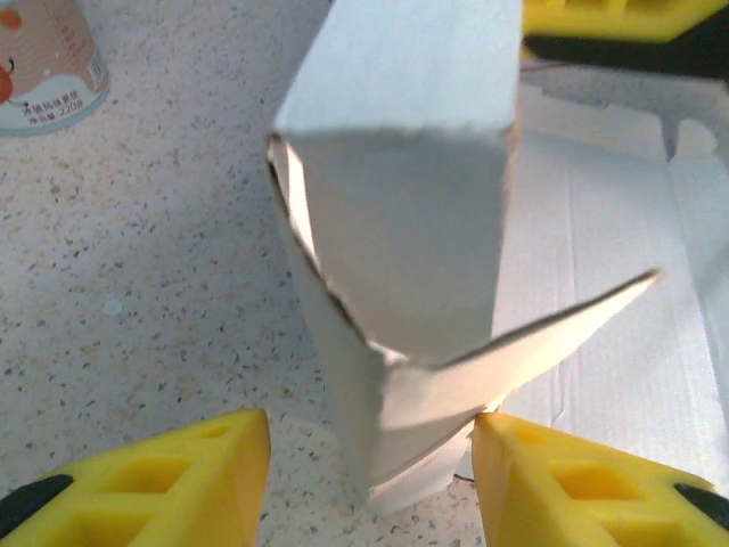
After flipping this image so top swaps with bottom, is the can seen at (54, 73) on the right or left?
=> left
Would the can seen at (54, 73) be right of centre in a horizontally flipped copy of this image?
=> yes
